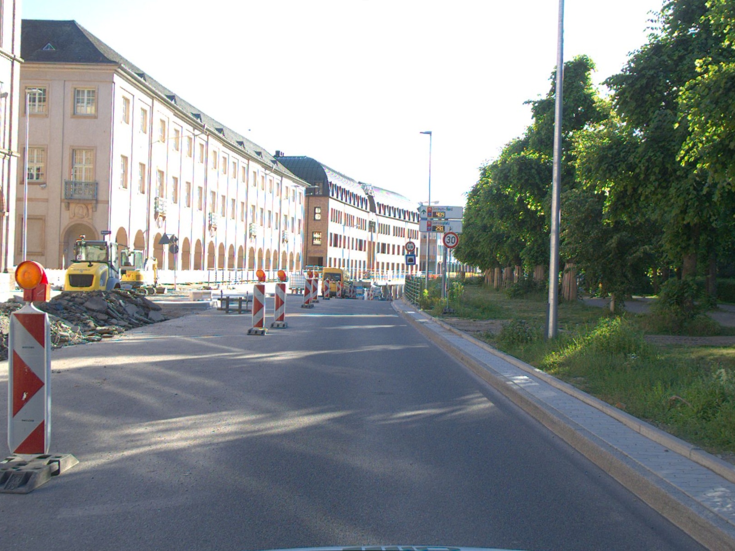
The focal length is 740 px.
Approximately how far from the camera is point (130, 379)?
10359 mm

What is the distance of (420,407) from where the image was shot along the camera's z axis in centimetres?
872

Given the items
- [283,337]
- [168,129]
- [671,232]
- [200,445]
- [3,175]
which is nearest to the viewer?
[200,445]

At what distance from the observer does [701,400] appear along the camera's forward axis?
7.21 metres

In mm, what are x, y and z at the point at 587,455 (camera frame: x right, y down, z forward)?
(1932, 1509, 6541)

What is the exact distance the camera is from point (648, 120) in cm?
2169

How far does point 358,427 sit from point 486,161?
57.4 meters

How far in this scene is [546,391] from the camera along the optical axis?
9086 millimetres

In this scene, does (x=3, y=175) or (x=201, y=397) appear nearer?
(x=201, y=397)

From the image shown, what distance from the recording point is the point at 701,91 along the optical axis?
577 inches

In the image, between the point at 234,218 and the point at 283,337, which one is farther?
the point at 234,218

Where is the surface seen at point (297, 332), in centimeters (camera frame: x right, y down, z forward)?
(-180, 139, 1900)

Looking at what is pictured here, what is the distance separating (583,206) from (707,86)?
13421 millimetres

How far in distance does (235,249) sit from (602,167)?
59553 millimetres

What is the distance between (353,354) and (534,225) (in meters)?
29.9

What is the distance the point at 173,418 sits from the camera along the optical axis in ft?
25.7

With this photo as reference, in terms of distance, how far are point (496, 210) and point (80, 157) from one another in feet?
84.8

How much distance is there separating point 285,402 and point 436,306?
59.9 feet

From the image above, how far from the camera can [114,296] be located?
68.4 feet

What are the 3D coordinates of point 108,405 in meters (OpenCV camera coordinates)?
(-2.95, 1.41, 8.42)

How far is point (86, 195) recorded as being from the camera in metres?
46.0

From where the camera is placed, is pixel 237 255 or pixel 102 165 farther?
pixel 237 255

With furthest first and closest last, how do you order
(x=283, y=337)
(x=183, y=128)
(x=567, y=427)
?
(x=183, y=128) → (x=283, y=337) → (x=567, y=427)
